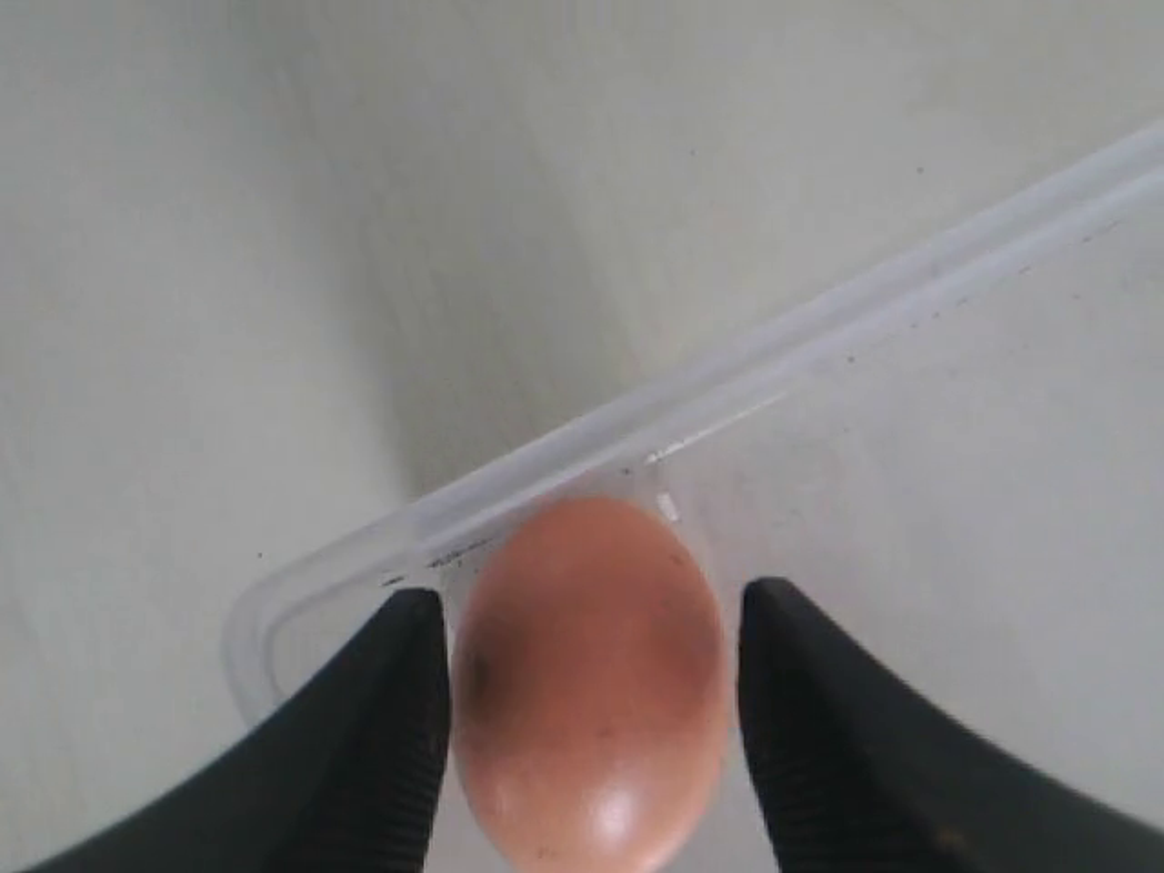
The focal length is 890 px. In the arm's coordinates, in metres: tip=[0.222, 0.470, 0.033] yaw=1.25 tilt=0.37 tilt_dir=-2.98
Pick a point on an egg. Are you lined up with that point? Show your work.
Egg: pixel (592, 701)
Where the gripper would land: (590, 656)
Offset right in the picture ~ 0.001 m
Offset up in the picture ~ -0.003 m
Picture right, in the arm's axes = (cos(yaw), sin(yaw)) = (cos(1.25), sin(1.25)) = (0.315, 0.949)
Picture up, in the arm's axes = (-sin(yaw), cos(yaw)) = (-0.949, 0.315)
Move = offset right * picture right + offset up * picture up = 0.001 * (0.315, 0.949) + (-0.003) * (-0.949, 0.315) = (0.003, 0.000) m
Target = tip + move = (0.222, 0.470) + (0.003, 0.000) = (0.225, 0.470) m
Distance to move = sqrt(0.003**2 + 0.000**2) = 0.003 m
Lined up (within 0.02 m)? 0.003 < 0.02, so yes
